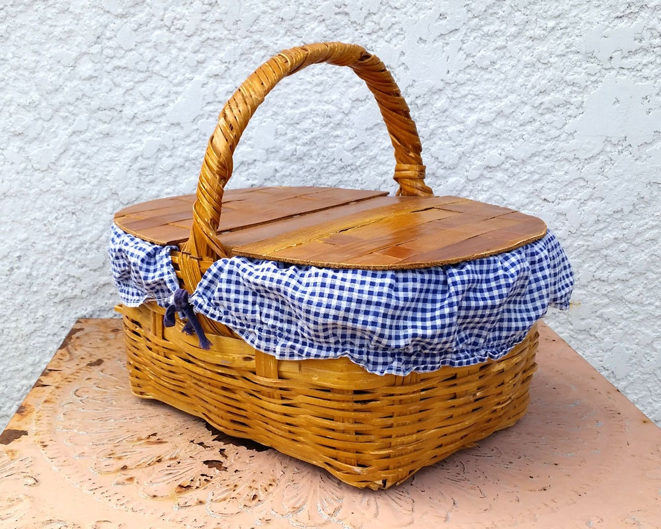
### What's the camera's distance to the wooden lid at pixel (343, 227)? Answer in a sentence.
The photo places the wooden lid at pixel (343, 227) at a depth of 86.3 cm.

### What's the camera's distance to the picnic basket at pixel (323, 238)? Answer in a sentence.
The photo places the picnic basket at pixel (323, 238) at a depth of 81.5 cm.

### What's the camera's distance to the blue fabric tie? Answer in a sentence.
The photo places the blue fabric tie at a depth of 79.6 cm.

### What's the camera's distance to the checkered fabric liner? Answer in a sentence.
The photo places the checkered fabric liner at a depth of 71.4 cm.

